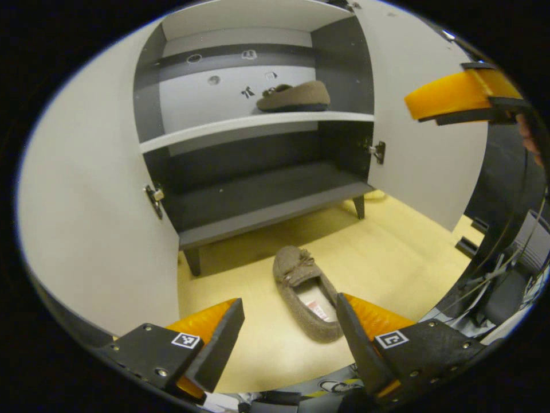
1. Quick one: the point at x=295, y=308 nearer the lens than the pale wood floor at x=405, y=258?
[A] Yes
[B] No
[A]
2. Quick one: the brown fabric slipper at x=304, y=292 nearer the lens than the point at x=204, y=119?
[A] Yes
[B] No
[A]
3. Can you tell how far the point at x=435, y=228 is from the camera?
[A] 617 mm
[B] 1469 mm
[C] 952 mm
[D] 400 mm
[D]
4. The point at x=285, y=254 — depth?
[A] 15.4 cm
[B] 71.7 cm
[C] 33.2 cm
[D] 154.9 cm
[C]
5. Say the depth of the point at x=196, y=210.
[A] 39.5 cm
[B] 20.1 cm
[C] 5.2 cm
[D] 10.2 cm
[A]
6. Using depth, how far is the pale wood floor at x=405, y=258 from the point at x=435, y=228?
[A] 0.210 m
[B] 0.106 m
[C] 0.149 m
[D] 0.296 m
[A]
